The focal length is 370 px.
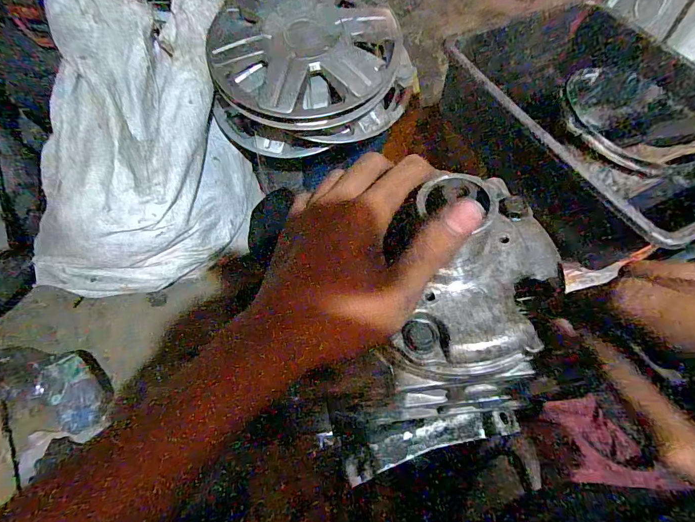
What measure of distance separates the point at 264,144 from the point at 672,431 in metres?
0.691

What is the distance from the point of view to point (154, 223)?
23.42 inches

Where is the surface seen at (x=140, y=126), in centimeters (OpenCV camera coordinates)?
(-36.9, -24.1, 62.1)

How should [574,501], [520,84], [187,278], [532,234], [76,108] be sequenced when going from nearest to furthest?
[532,234]
[574,501]
[76,108]
[520,84]
[187,278]

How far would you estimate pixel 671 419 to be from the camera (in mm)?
157

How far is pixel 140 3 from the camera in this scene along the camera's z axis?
23.57 inches

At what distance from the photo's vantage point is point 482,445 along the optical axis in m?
0.373

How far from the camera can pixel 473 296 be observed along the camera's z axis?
0.211 metres

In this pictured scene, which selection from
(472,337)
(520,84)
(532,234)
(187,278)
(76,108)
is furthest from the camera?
(187,278)

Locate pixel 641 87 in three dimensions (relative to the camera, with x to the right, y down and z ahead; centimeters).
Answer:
(42.5, -25.5, 55.9)

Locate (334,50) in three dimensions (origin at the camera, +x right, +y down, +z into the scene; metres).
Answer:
(-0.023, -0.355, 0.604)

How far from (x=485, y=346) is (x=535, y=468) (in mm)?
230

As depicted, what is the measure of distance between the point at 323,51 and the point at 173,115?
0.281 meters

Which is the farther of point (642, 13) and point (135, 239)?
point (642, 13)

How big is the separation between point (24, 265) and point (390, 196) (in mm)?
792

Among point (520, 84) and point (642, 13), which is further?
point (642, 13)

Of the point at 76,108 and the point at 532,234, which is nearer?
the point at 532,234

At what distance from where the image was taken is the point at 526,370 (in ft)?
0.736

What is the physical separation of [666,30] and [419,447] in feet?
3.222

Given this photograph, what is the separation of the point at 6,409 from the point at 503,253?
810 millimetres

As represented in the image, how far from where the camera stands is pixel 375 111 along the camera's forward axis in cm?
68.8

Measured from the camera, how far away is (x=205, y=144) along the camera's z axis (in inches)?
27.09

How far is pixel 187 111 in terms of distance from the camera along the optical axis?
0.619m
